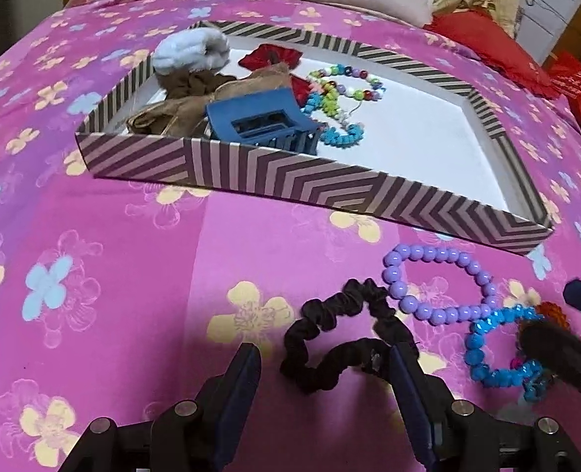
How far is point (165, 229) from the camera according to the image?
0.159 meters

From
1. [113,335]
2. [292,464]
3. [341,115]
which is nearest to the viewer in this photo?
[292,464]

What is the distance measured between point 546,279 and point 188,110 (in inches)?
11.39

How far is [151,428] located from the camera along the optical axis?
0.205 ft

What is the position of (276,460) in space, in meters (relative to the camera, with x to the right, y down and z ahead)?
(-0.009, 0.093, 0.102)

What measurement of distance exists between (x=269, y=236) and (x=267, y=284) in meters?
0.029

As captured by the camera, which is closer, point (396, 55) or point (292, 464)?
point (292, 464)

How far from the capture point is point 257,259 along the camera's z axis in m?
0.156

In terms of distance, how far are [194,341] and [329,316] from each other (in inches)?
2.51

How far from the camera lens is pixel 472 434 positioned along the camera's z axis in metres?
0.054

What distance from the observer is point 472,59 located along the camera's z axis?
1.758 feet

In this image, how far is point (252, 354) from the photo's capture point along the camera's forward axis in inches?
4.14

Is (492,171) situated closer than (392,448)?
No

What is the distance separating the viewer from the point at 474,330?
143mm

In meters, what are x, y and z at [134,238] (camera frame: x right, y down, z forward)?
(-0.087, -0.001, 0.153)

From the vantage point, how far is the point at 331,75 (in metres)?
0.286

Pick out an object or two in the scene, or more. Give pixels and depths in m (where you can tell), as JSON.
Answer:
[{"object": "striped tray", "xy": [305, 177], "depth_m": 0.159}, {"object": "purple bead bracelet", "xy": [439, 280]}, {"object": "black scrunchie", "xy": [340, 334], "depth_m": 0.139}, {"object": "blue bead bracelet", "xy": [498, 349]}]

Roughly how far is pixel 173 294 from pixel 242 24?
29.5 centimetres
